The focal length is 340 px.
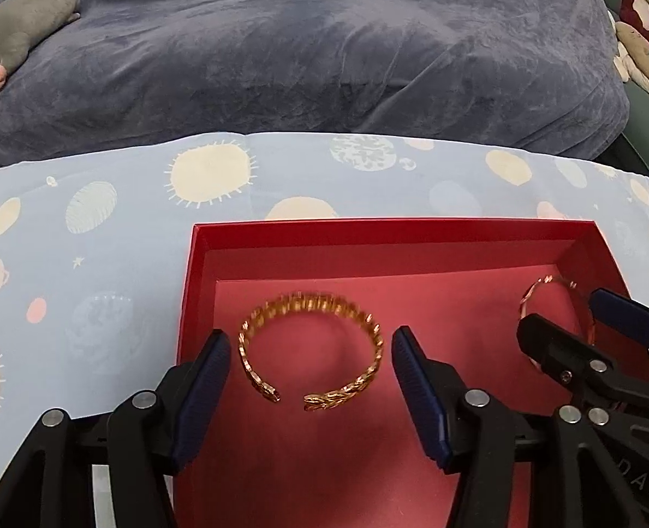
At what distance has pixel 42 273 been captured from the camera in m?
0.166

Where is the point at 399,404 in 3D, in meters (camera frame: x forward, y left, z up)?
(0.152, -0.037, -0.069)

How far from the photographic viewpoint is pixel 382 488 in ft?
0.423

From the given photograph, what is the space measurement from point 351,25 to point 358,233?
0.590m

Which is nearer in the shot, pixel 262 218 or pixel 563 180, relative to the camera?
pixel 262 218

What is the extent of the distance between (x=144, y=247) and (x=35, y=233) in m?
0.104

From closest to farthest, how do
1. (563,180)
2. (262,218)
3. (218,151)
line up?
1. (262,218)
2. (218,151)
3. (563,180)

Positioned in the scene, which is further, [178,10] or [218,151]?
[178,10]

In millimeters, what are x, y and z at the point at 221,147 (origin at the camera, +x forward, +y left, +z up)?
(239, 79, 89)

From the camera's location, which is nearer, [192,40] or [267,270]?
[267,270]

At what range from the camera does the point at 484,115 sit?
0.664 meters

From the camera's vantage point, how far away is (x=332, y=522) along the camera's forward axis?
11.9 cm

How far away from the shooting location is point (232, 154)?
0.235m

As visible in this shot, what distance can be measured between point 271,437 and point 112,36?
0.788 metres

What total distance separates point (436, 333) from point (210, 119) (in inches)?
23.36

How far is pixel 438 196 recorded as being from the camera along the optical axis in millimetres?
231

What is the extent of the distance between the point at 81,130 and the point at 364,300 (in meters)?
0.699

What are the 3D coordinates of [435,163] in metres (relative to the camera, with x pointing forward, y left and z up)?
(0.251, -0.090, 0.080)

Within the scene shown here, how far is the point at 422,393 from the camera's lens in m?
0.080

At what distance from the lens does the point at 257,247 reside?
15.7 centimetres

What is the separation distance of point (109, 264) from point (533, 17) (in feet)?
3.821

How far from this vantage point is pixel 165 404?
7.0 centimetres

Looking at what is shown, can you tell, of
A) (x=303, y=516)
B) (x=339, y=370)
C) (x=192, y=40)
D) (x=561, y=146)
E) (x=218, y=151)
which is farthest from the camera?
(x=561, y=146)
